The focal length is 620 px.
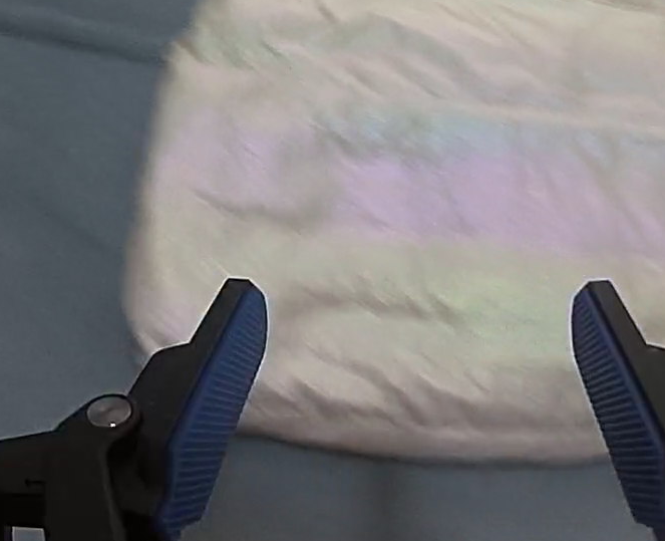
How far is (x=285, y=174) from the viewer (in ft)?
0.979

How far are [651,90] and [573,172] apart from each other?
0.279ft

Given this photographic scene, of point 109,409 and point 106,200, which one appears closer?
point 109,409

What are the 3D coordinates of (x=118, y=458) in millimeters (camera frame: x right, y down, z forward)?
(-27, 25, 75)

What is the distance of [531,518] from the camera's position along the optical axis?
0.284m

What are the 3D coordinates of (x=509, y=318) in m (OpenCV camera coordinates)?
(0.081, 0.024, 0.284)

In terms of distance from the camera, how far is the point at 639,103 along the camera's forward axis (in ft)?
1.076

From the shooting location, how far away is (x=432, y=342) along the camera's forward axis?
10.81 inches

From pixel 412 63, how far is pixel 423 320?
0.484 feet

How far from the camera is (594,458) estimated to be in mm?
290

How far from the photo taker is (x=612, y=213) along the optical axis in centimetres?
30.7

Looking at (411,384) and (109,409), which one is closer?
(109,409)

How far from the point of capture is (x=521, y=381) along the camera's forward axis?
27.3 cm

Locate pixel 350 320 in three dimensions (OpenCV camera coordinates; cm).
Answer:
(0.8, 2.2, 27.4)

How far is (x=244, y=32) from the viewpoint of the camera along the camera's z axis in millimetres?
322

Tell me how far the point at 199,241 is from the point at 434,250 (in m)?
0.109

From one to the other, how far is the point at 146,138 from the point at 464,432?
0.251m

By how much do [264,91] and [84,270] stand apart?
0.440 ft

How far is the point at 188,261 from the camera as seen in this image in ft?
0.889

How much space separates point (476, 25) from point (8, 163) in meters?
0.298

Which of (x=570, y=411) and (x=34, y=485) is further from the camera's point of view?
(x=570, y=411)
